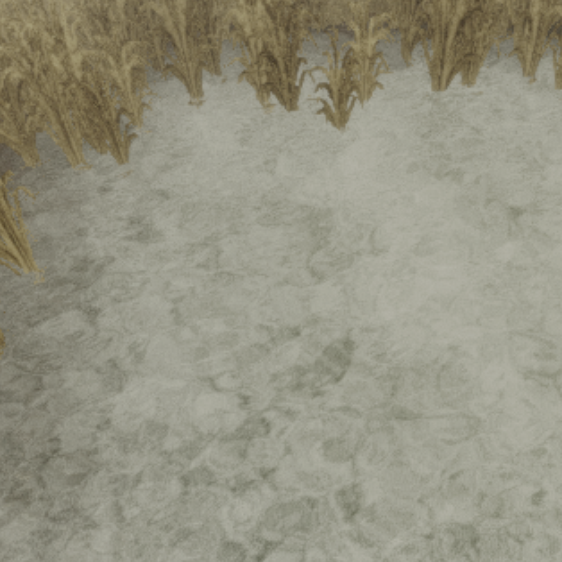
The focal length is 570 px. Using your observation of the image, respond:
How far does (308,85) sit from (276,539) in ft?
22.1

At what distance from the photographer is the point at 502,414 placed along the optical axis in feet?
15.1

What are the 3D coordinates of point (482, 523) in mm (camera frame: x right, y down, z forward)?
(1498, 1794, 3909)

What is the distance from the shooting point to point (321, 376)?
5.06 meters

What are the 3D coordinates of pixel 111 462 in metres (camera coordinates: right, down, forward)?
(-1.38, 1.50, 4.57)

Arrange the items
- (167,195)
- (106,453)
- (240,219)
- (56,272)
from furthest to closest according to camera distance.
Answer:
(167,195), (240,219), (56,272), (106,453)

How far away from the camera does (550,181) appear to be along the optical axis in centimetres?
675

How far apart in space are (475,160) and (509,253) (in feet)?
5.42

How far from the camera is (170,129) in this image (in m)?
8.38

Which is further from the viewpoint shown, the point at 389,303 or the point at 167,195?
the point at 167,195

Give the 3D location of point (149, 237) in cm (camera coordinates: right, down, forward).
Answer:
(-145, -43, 672)

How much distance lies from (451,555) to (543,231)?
380 cm

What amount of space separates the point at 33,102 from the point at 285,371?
4.45 m

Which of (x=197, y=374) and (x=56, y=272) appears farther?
(x=56, y=272)

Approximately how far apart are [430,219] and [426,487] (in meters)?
3.28

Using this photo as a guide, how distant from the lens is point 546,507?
3.95m

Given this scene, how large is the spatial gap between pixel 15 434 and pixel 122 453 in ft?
3.22

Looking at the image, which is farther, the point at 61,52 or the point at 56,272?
the point at 61,52

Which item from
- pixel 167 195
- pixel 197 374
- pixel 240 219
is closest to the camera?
pixel 197 374

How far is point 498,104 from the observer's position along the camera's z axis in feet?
26.1

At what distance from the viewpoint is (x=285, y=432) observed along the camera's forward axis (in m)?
4.66

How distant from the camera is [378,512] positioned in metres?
4.04

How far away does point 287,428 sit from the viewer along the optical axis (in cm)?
468
